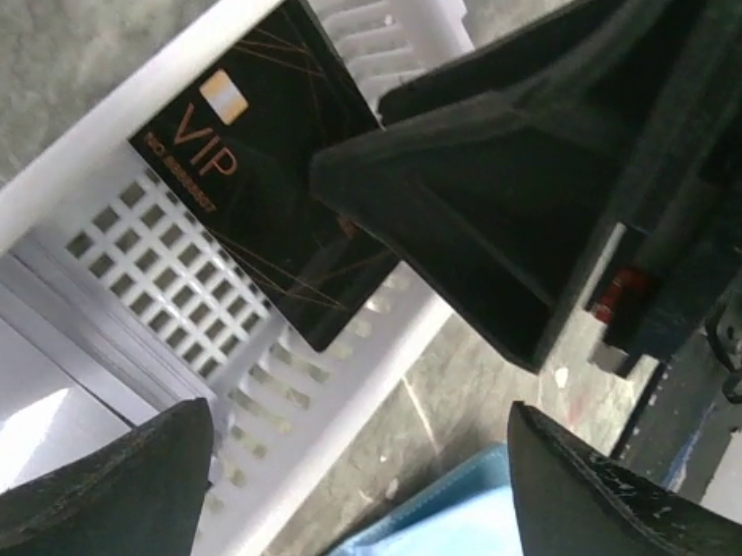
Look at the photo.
Which way to the black VIP card located at column 271, row 105 from the tool tip, left or right? Use a full sentence. -> Relative to the gripper, the black VIP card located at column 271, row 105 is on the left.
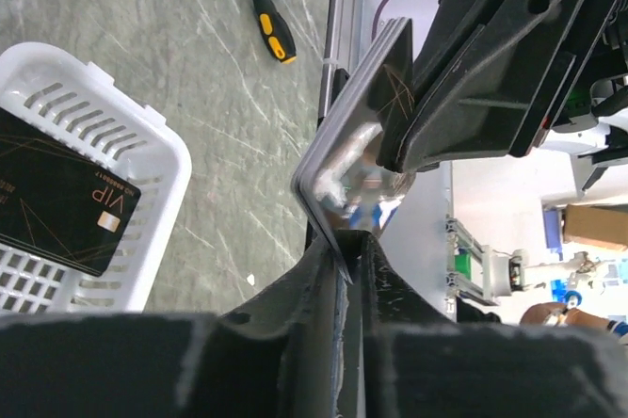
Which way to the yellow-black screwdriver located at column 278, row 39 from the tool tip, left or right? Use a full sentence. -> Relative to the gripper, the yellow-black screwdriver located at column 278, row 39 is on the left.
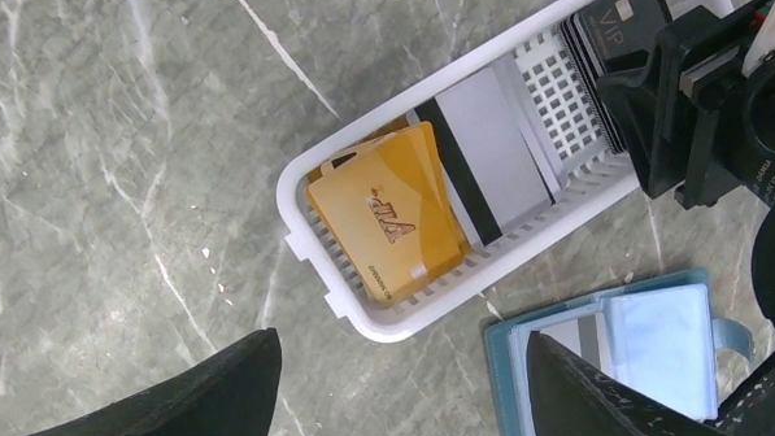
Which way to the white slatted basket located at column 588, row 190 from the tool tip, left or right? Use a full sentence. -> Relative to the gripper, the white slatted basket located at column 588, row 190 is on the right.
